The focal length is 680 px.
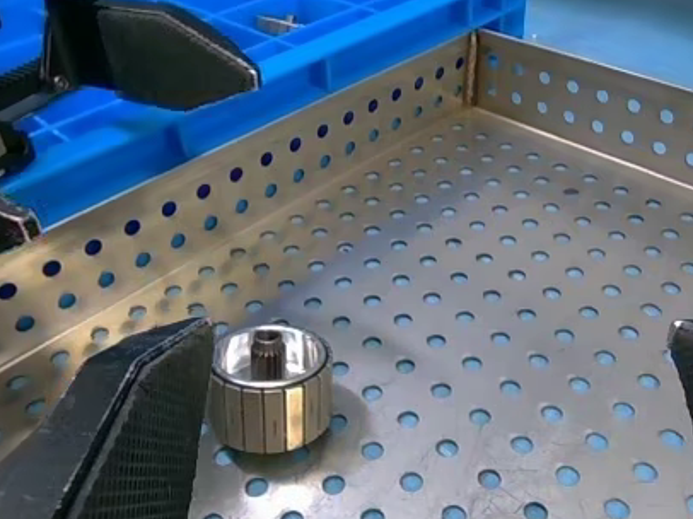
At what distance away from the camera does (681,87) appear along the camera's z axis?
0.266 m

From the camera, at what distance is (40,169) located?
20.5 cm

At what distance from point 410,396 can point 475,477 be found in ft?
0.108

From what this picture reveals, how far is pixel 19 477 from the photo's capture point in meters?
0.061

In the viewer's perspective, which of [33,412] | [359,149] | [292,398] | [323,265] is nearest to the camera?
[292,398]

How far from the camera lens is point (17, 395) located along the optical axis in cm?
21.3

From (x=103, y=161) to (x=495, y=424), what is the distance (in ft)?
0.484

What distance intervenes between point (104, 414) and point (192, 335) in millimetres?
25

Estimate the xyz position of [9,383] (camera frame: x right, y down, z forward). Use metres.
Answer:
(-0.108, 0.040, 0.217)

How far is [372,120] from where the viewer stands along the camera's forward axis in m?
0.300

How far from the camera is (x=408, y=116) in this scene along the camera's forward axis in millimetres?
317

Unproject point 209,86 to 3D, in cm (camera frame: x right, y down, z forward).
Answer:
(-3.7, -4.6, 18.2)

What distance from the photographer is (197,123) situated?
0.238 metres

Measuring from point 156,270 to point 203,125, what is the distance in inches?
2.22

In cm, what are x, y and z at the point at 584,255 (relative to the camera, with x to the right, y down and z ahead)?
(8.9, -0.1, 25.0)

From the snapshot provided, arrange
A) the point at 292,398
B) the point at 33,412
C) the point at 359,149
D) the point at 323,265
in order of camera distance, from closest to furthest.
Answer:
1. the point at 292,398
2. the point at 33,412
3. the point at 323,265
4. the point at 359,149

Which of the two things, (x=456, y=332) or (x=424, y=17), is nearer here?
(x=456, y=332)

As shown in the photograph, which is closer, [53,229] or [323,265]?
[53,229]

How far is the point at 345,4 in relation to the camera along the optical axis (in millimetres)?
361

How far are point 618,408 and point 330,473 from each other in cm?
8.8

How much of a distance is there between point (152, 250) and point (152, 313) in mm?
23

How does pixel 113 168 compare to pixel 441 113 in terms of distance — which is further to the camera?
pixel 441 113

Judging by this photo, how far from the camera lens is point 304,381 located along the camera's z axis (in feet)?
0.575
